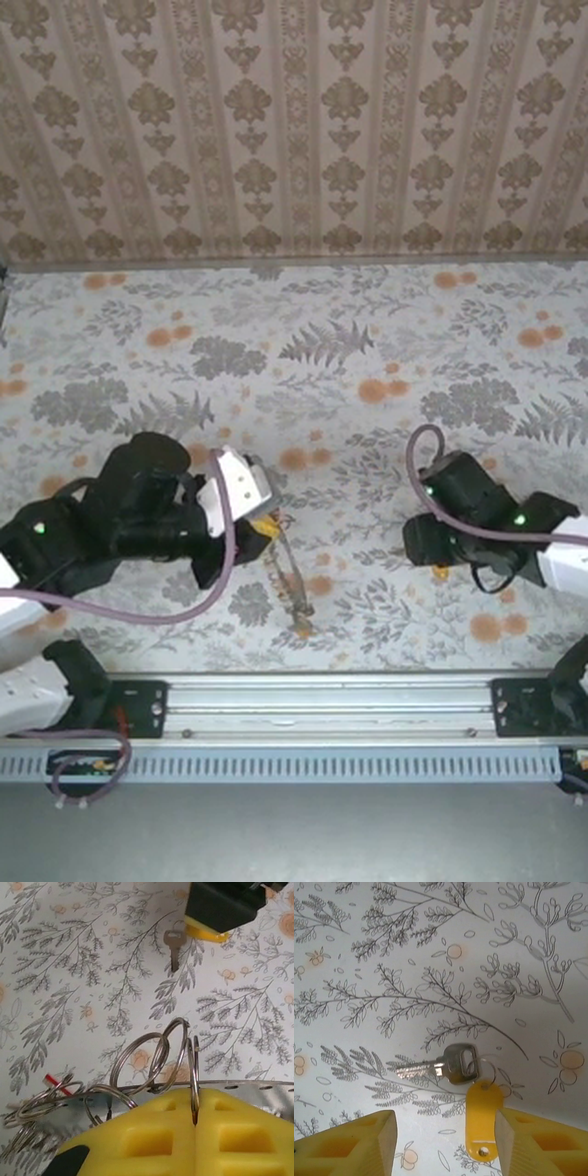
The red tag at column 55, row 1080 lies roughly 24.2 centimeters from the fingertips.
